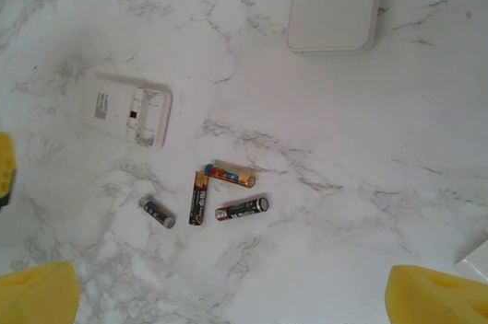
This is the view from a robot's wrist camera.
Prompt: Along the camera's left-right direction, which way would the battery near (x=259, y=205) have to move to get closer to the remote control: left or right?
Response: Right.

Prompt: Which way would a fan aimed from the battery near (x=259, y=205) at the remote control push the air, left or right as seen by the camera?
Response: Right.

